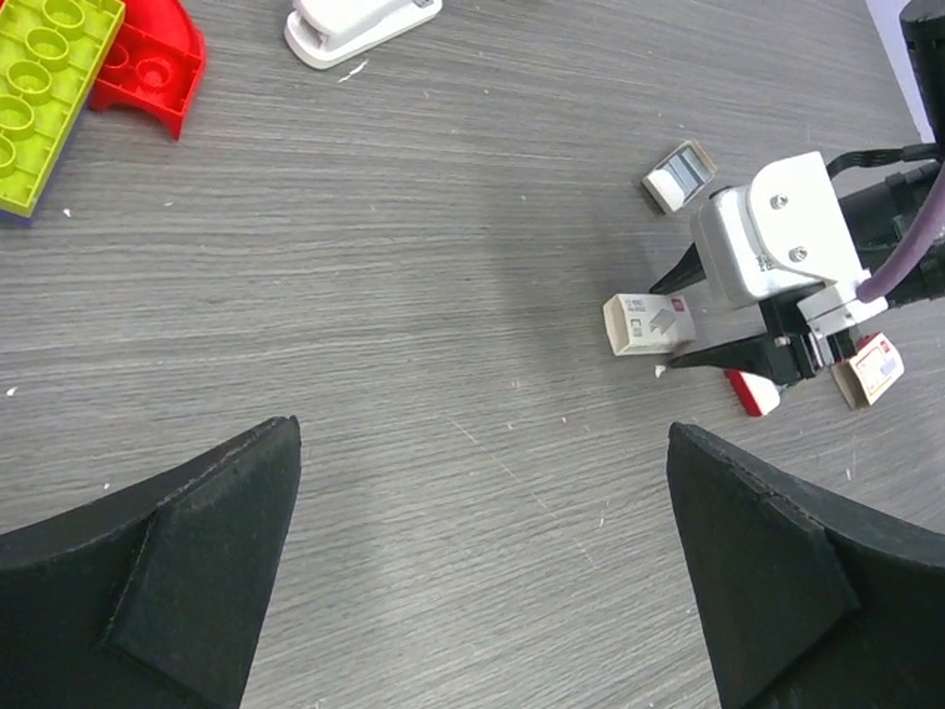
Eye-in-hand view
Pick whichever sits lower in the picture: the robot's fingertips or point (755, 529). Point (755, 529).
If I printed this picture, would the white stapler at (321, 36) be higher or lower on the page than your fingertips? Higher.
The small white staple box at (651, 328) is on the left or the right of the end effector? right
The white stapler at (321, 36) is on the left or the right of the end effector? left
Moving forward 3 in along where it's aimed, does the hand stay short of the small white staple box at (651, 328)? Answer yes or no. Yes.
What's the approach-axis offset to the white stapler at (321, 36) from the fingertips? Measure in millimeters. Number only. 238
